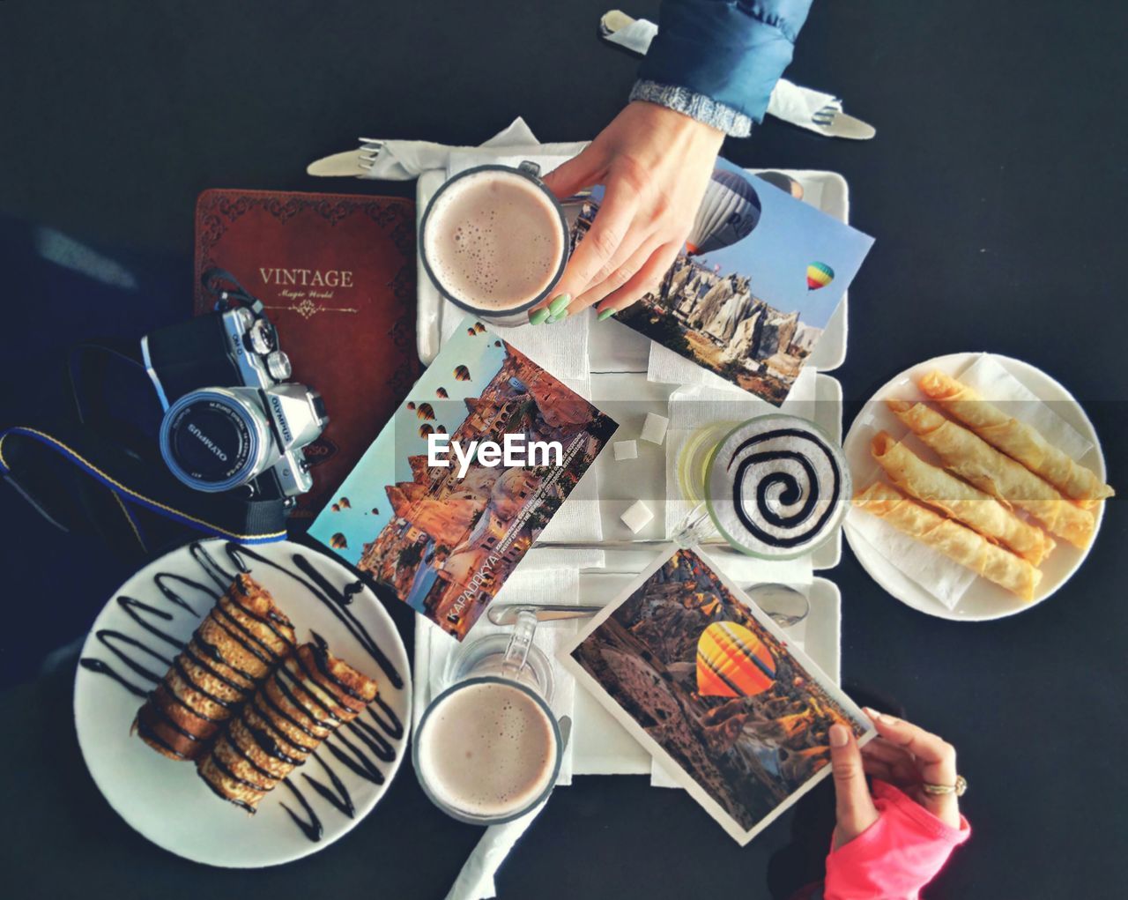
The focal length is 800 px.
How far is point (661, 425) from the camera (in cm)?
43.4
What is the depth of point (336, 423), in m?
0.487
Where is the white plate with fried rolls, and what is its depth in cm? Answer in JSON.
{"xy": [244, 702], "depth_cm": 46.5}
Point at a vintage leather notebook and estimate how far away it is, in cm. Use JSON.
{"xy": [326, 302], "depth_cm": 48.7}
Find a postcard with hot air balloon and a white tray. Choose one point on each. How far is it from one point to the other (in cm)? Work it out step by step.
Postcard with hot air balloon: pixel (467, 493), depth ~ 44.2 cm
White tray: pixel (814, 193), depth ~ 44.9 cm
Gap across the image ~ 25.6 cm
Depth gap = 44.9 - 44.2 = 0.7 cm
Straight-line distance = sqrt(gap across the image**2 + depth gap**2) = sqrt(25.6**2 + 0.7**2) = 25.6 cm
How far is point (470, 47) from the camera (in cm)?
51.2
